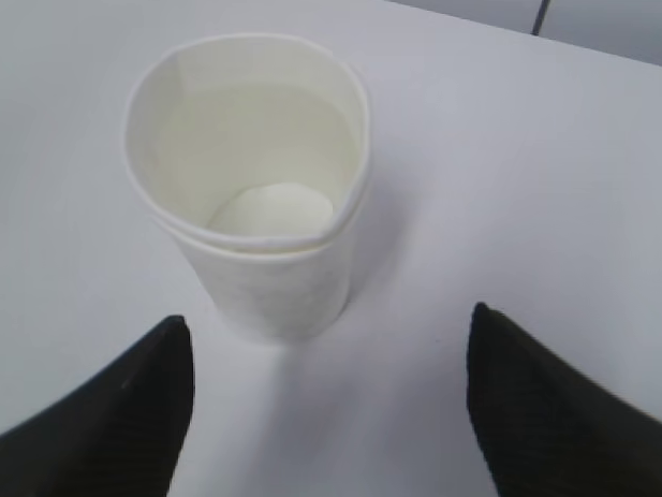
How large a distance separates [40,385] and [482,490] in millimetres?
157

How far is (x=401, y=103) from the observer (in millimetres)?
268

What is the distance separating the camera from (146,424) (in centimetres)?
9.2

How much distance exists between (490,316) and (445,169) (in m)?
0.14

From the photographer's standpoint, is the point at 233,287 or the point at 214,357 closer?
the point at 233,287

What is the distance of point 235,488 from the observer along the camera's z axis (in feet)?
0.57

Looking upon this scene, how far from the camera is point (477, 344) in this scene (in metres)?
0.12

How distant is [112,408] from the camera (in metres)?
0.08

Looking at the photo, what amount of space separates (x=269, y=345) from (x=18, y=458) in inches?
5.23

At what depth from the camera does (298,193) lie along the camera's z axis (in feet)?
0.73

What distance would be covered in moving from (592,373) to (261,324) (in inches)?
4.70

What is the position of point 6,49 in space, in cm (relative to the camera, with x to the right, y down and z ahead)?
(-18.4, -11.3, 29.9)

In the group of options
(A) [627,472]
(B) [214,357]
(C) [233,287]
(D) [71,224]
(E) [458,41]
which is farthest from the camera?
(E) [458,41]

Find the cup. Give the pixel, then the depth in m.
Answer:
(253, 198), 0.223 m

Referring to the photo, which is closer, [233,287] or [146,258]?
[233,287]

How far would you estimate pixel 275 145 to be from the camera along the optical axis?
0.644 feet

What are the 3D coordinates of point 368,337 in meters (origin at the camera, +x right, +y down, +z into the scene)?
(0.014, 0.034, 0.200)

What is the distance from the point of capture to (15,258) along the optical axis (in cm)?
22.3
